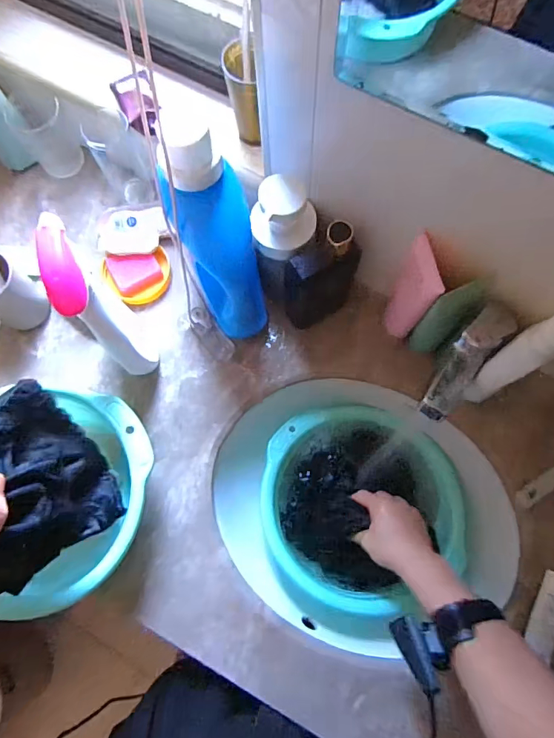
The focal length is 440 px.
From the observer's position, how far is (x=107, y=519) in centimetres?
49.4

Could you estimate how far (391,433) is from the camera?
2.198ft

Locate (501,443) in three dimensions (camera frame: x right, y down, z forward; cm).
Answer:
(30.7, 10.4, 58.6)

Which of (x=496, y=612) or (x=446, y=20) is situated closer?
(x=496, y=612)

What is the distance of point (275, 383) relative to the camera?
62.1cm

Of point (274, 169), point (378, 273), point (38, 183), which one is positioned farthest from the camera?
point (38, 183)

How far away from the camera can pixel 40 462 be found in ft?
1.24

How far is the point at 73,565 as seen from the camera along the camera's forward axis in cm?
52.8

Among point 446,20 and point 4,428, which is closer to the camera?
point 4,428

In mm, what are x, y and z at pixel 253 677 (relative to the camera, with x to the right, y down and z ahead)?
(-27, 374, 509)

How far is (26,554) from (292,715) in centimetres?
35.8

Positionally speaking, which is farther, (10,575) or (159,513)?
(159,513)

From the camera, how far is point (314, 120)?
1.472 feet

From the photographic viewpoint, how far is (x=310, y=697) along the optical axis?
1.654 feet

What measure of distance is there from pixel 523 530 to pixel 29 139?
0.89m

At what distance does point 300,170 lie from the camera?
1.701 ft

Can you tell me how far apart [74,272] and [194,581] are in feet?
1.28

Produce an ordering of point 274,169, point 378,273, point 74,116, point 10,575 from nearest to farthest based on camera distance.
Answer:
1. point 10,575
2. point 274,169
3. point 378,273
4. point 74,116

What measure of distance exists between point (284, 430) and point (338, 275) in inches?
9.38

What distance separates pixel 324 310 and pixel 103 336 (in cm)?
29.9

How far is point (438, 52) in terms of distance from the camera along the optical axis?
776 mm

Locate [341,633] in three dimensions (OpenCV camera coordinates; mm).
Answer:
(87, 356, 564)

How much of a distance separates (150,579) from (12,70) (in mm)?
714
